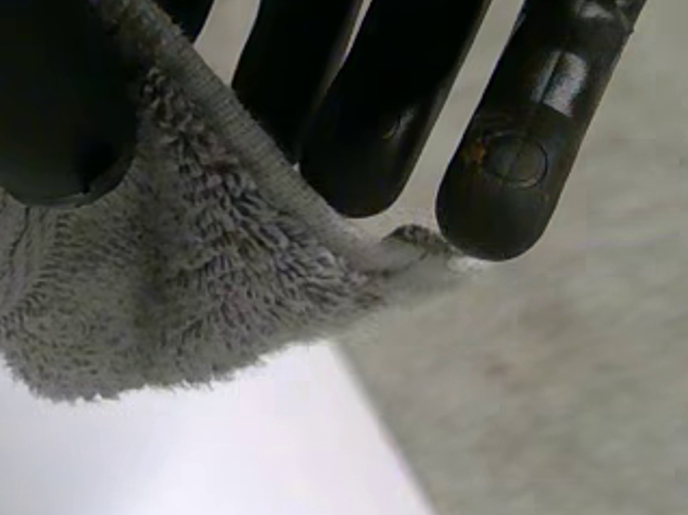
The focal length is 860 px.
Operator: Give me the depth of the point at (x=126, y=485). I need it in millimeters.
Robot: 415 millimeters
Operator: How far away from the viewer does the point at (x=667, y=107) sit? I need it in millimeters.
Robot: 597 millimeters
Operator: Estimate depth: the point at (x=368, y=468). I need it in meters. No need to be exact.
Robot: 0.65 meters
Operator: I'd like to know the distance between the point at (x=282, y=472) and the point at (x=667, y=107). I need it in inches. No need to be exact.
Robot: 14 inches
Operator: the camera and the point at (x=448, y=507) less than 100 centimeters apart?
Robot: Yes
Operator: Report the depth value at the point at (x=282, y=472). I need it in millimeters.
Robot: 540 millimeters
